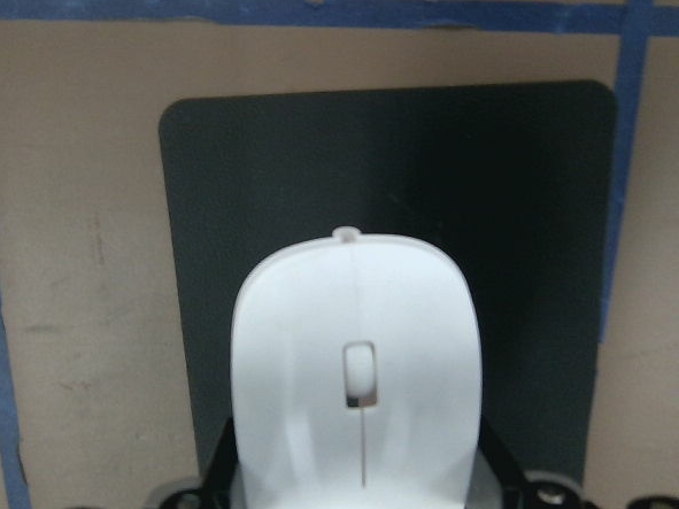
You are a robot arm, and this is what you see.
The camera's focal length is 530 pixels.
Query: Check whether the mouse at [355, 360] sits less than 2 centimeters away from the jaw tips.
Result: nope
